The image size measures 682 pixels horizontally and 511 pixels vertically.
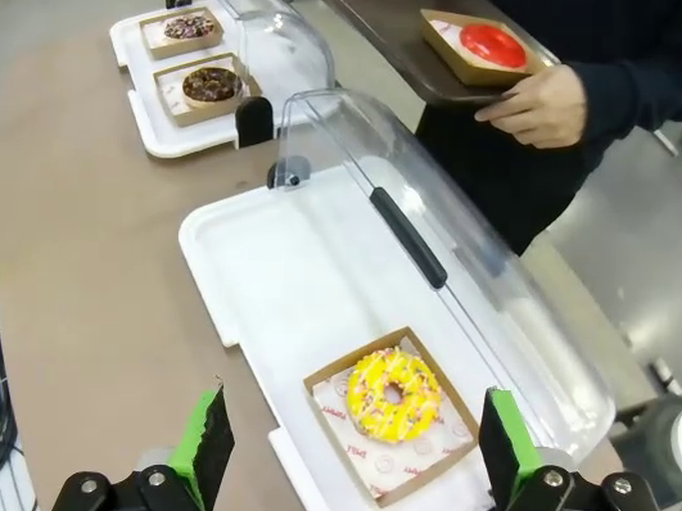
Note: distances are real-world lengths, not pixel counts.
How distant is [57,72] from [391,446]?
84.8 cm

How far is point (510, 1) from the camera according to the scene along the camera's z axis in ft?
1.81

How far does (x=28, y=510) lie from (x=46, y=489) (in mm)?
178

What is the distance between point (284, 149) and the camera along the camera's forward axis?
0.51 meters

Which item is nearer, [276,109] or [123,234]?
[123,234]

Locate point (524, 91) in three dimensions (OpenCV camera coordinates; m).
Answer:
(0.173, -0.157, 0.400)

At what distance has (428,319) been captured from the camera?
51.8 centimetres

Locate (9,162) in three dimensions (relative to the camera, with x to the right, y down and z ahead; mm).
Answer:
(-516, -150, 587)

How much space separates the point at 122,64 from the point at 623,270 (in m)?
2.06

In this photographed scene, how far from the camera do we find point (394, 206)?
0.35 meters

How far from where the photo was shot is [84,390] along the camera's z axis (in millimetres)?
424

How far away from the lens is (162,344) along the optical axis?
0.47 m

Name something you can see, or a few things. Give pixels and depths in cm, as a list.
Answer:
- yellow donut (391, 394): 44.4 cm

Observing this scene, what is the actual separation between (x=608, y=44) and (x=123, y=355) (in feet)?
2.25

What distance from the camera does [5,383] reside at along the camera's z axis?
1.709 feet

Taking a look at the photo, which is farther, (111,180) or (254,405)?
(111,180)

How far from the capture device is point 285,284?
0.52 meters

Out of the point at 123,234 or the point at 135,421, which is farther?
the point at 123,234
